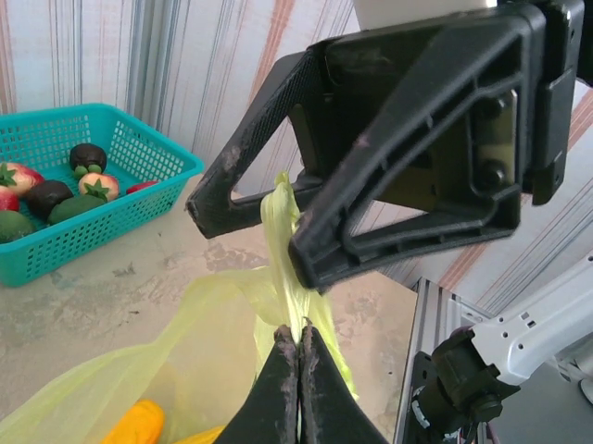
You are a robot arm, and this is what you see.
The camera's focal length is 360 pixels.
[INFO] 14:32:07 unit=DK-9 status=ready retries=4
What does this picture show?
A robot gripper is holding up a thin, see-through bag over a table, with a basket of what look like toy fruits and vegetables behind it and part of another robot arm on the right.
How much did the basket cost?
Can't tell from the photo.
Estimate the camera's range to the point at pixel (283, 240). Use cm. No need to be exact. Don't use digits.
Ten centimetres
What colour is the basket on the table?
The basket is teal.
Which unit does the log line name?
DK-9
